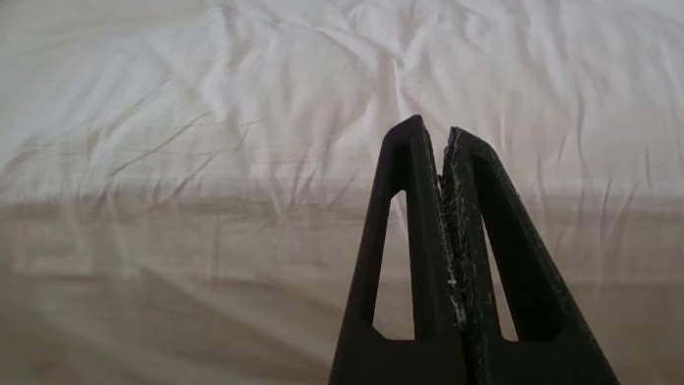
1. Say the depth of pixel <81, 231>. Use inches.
17.8 in.
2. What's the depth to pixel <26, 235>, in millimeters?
459 mm.
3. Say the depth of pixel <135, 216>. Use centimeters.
44.2 cm.
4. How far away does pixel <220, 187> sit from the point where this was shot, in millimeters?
428 mm.
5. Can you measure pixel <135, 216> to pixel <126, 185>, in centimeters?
2.2 cm.
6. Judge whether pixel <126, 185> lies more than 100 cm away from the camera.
No.
